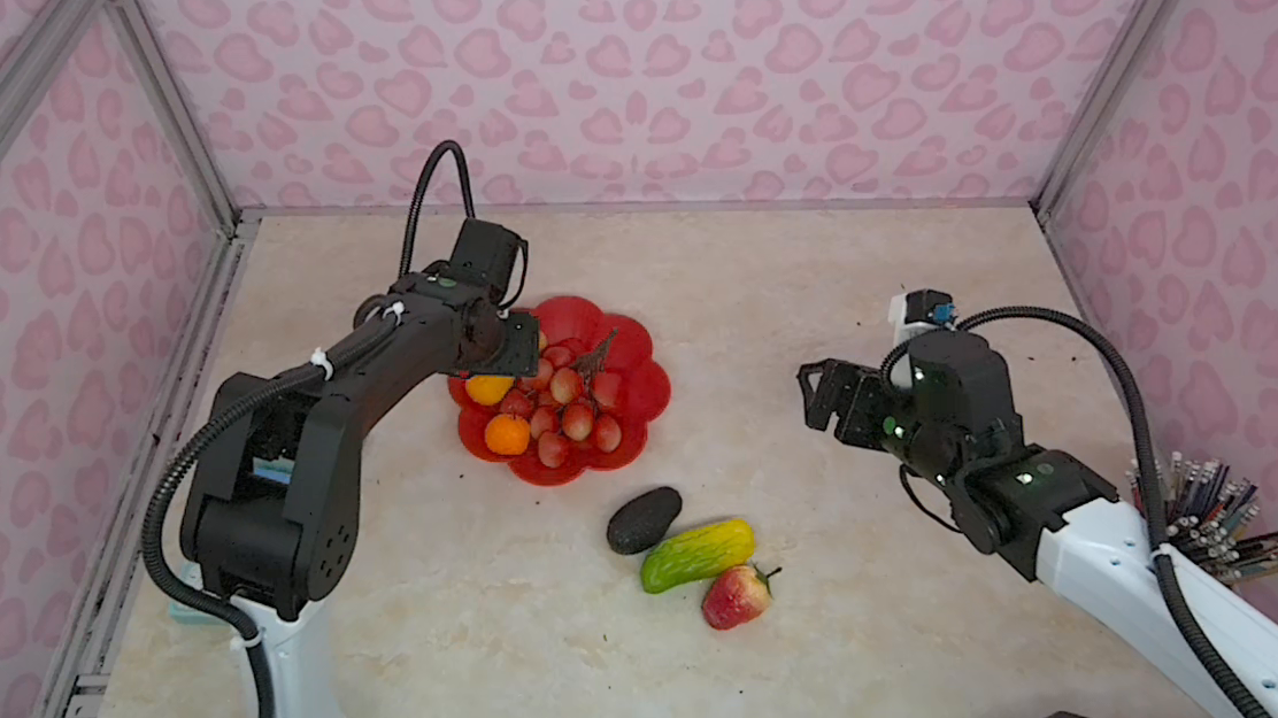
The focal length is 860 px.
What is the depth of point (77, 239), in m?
0.948
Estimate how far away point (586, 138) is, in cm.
118.3
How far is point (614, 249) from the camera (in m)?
1.191
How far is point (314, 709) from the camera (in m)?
0.619
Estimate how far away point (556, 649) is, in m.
0.849
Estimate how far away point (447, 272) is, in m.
0.797
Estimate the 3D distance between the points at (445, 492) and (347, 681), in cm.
21.0
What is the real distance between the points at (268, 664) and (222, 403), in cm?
18.1
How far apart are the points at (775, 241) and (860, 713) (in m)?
0.609
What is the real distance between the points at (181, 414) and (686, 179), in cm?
73.0
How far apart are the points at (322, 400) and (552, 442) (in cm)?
45.2
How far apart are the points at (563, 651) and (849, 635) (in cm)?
28.5
